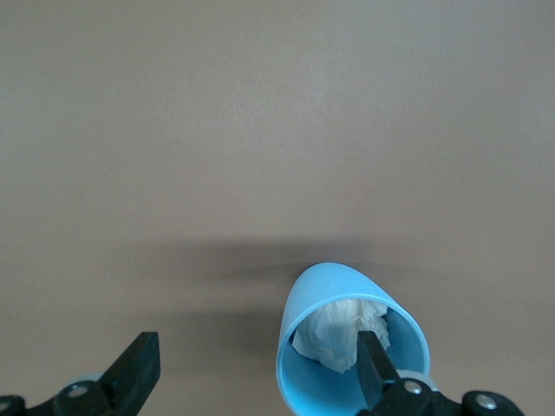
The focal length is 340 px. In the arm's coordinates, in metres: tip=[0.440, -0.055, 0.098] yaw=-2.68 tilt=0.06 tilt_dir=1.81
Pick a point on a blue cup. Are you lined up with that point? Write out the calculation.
Blue cup: pixel (313, 389)
Spot straight below the gripper: (269, 270)
Error right in the image ≈ 0.029 m
Error up in the image ≈ -0.052 m
Image right, in the arm's axes = (cos(yaw), sin(yaw)) = (cos(-2.68), sin(-2.68)) = (-0.895, -0.445)
Image up, in the arm's axes = (-sin(yaw), cos(yaw)) = (0.445, -0.895)
Move = error right × image right + error up × image up = 0.029 × (-0.895, -0.445) + (-0.052) × (0.445, -0.895) = (-0.049, 0.034) m
Target = tip + move = (0.440, -0.055) + (-0.049, 0.034) = (0.391, -0.021) m
Length of the move = √((-0.049)² + 0.034²) = 0.060 m
Lined up (within 0.02 m)? 0.060 ≥ 0.02, so no
